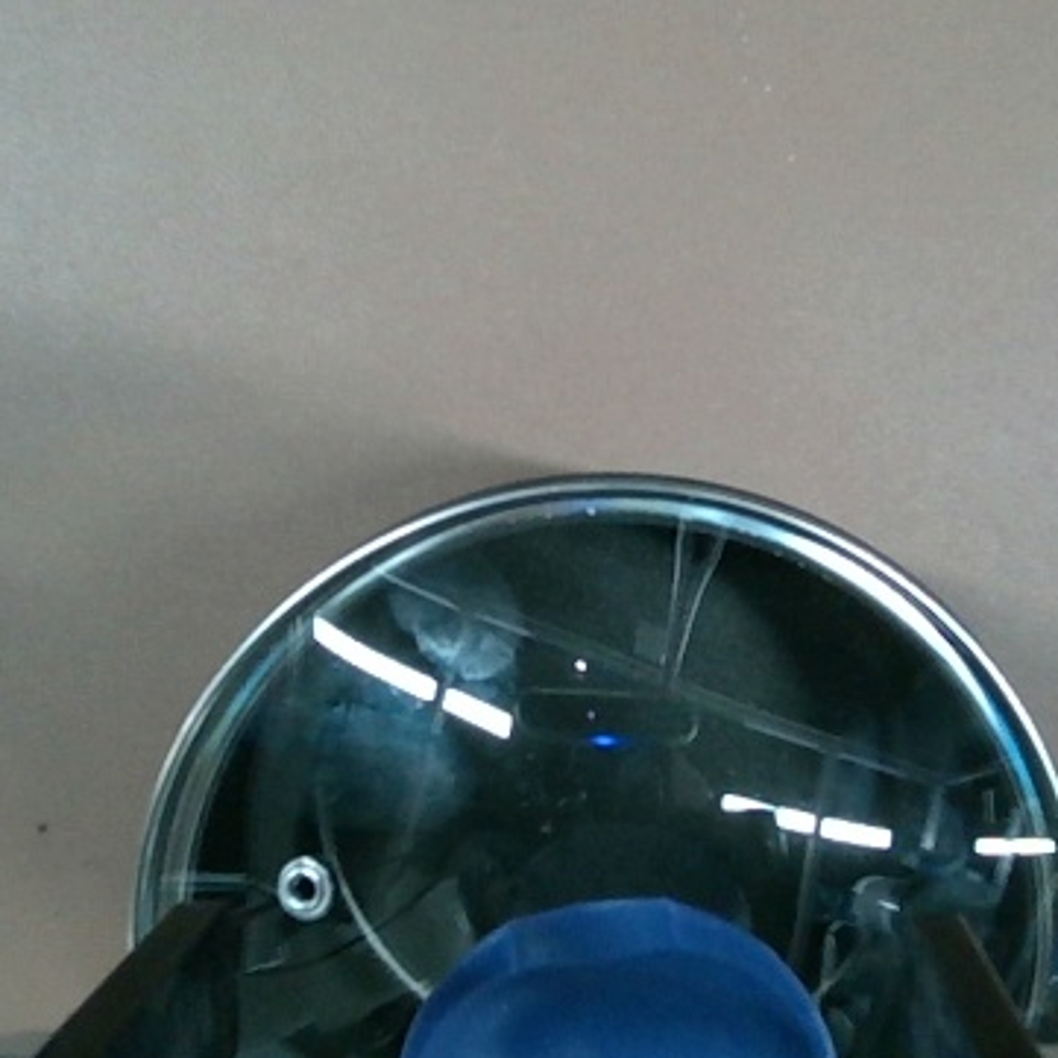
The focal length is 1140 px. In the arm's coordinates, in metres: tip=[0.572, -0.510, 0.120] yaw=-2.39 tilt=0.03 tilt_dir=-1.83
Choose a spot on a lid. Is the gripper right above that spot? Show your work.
Lid: pixel (570, 690)
Spot straight below the gripper: (570, 978)
Offset right in the picture ~ -0.002 m
Offset up in the picture ~ 0.027 m
Picture right, in the arm's axes = (cos(yaw), sin(yaw)) = (cos(-2.39), sin(-2.39)) = (-0.731, -0.683)
Picture up, in the arm's axes = (-sin(yaw), cos(yaw)) = (0.683, -0.731)
Move = offset right * picture right + offset up * picture up = -0.002 * (-0.731, -0.683) + 0.027 * (0.683, -0.731) = (0.020, -0.018) m
Goal = tip + move = (0.572, -0.510) + (0.020, -0.018) = (0.592, -0.528) m
Distance to move = sqrt(0.020**2 + (-0.018)**2) = 0.027 m
Lined up (within 0.02 m)? 0.027 >= 0.02, so no
